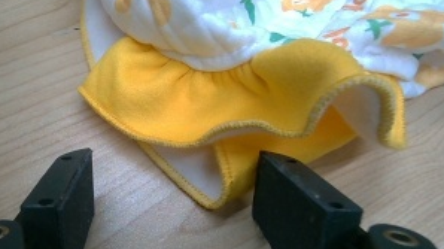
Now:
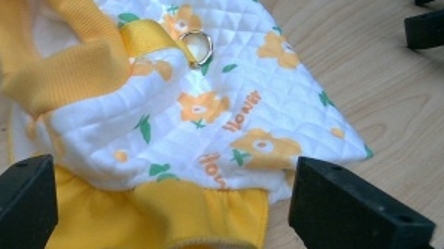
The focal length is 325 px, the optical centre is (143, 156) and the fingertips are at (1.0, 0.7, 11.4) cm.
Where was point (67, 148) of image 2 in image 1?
[174, 7]
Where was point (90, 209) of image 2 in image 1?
[189, 95]
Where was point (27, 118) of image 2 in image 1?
out of view
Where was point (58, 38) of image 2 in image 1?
out of view
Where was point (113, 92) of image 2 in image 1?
out of view
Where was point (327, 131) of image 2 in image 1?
out of view
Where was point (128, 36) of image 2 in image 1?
out of view
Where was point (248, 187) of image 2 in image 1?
[379, 71]
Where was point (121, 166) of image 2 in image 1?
[236, 31]
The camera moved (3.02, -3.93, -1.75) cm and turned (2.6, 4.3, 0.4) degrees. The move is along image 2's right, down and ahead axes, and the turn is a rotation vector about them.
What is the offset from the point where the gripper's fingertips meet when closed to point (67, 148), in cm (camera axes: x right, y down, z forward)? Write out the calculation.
Match in image 1: (174, 7)
Lens distortion: small
Corrected for the turn = (174, 7) rotated by (-2.6, -4.3, -0.4) degrees = (148, 25)
Parallax in y = 25 - 148 = -123 px
Pixels from centre = 25 - 156 = -131 px
Depth = (focal length * move down - pixels from centre * move ahead) / parallax = (325 * (-3.93) - (-131) * (-1.75)) / (-123) = (-1277.25 - 229.25) / (-123) = -1506.5 / (-123) = 12.2 cm
Right of the camera = (x - centre x) * depth / focal length = (67 - 143) * 12.2 / 325 = -2.9 cm
Down from the camera = (y - centre y) * depth / focal length = (148 - 156) * 12.2 / 325 = -0.3 cm
Offset = (right, down, depth) - fingertips = (-2.9, -0.3, 12.2) - (1.0, 0.7, 11.4) = (-3.9, -1.0, 0.8) cm
Would the fingertips close on that exact spot? maybe
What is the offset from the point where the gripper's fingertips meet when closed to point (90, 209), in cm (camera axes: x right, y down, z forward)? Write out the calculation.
Match in image 1: (189, 95)
Lens distortion: small
Corrected for the turn = (189, 95) rotated by (-2.6, -4.3, -0.4) degrees = (164, 110)
Parallax in y = 110 - 209 = -99 px
Pixels from centre = 110 - 156 = -46 px
Depth = (focal length * move down - pixels from centre * move ahead) / parallax = (325 * (-3.93) - (-46) * (-1.75)) / (-99) = (-1277.25 - 80.5) / (-99) = -1357.75 / (-99) = 13.7 cm
Right of the camera = (x - centre x) * depth / focal length = (90 - 143) * 13.7 / 325 = -2.2 cm
Down from the camera = (y - centre y) * depth / focal length = (209 - 156) * 13.7 / 325 = 2.2 cm
Offset = (right, down, depth) - fingertips = (-2.2, 2.2, 13.7) - (1.0, 0.7, 11.4) = (-3.2, 1.5, 2.3) cm
Would the fingertips close on that exact spot? no
